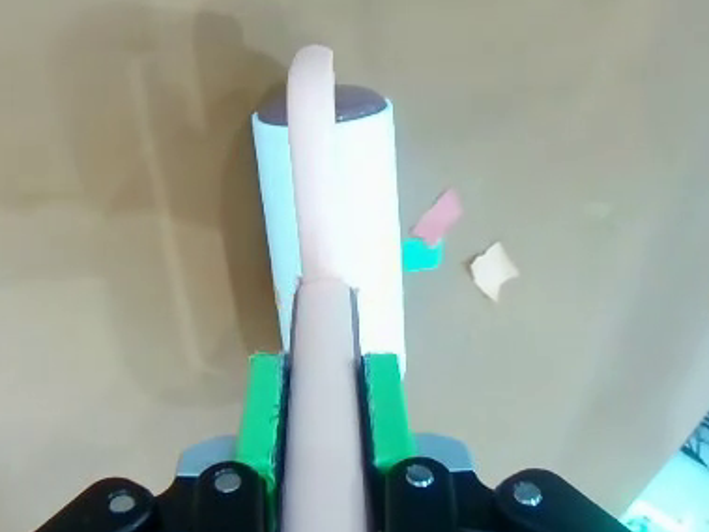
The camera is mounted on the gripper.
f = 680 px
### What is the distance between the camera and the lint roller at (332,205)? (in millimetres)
The depth is 155 mm.

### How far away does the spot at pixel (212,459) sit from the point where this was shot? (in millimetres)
I'd estimate 116 mm.

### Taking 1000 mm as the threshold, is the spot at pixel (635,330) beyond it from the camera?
No.

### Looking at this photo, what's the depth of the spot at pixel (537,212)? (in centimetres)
It's about 34.2 cm away.

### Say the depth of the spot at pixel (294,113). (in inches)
I'd estimate 5.9 in.

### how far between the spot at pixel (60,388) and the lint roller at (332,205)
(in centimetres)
The distance is about 11.0 cm.

